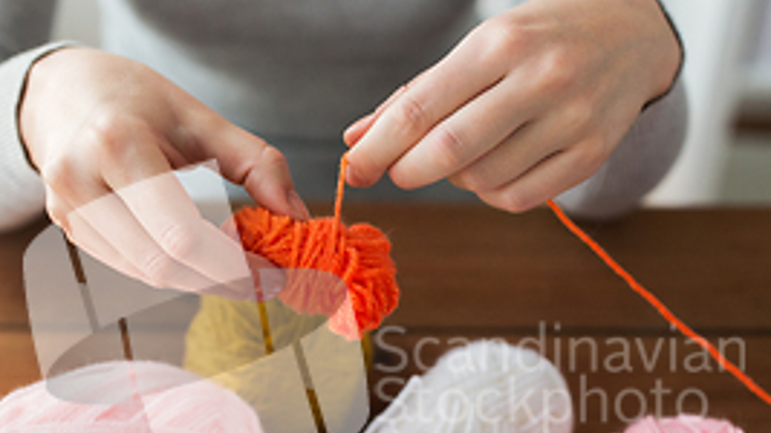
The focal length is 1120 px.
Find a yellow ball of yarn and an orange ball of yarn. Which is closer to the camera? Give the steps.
Yellow ball of yarn: at (281, 373), depth ≈ 48.9 cm
Orange ball of yarn: at (327, 264), depth ≈ 43.5 cm
Compare the depths: 43.5 < 48.9
Answer: orange ball of yarn
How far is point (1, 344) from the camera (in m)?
0.599
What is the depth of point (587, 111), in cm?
47.2
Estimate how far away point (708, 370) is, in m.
0.600
